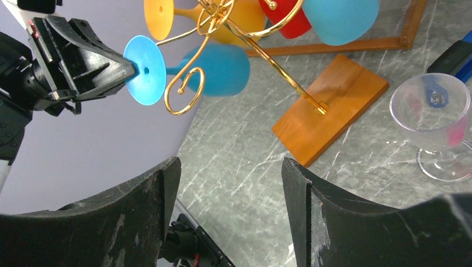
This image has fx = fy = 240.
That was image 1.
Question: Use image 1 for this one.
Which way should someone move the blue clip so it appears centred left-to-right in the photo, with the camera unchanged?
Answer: left

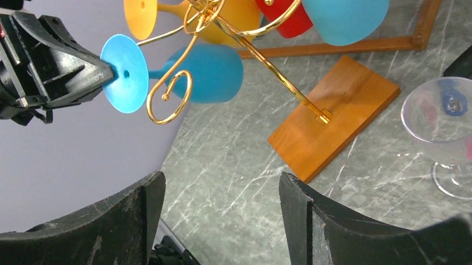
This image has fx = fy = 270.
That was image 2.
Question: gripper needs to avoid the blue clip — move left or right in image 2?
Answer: left

